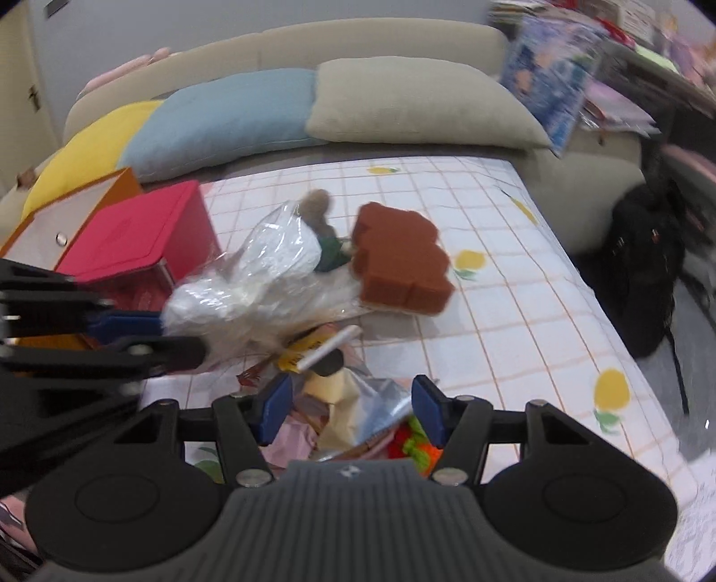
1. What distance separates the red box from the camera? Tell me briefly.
20.2 cm or so.
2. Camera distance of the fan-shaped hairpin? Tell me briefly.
I don't see a fan-shaped hairpin.
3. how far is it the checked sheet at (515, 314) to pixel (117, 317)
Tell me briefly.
29.8 cm or so.
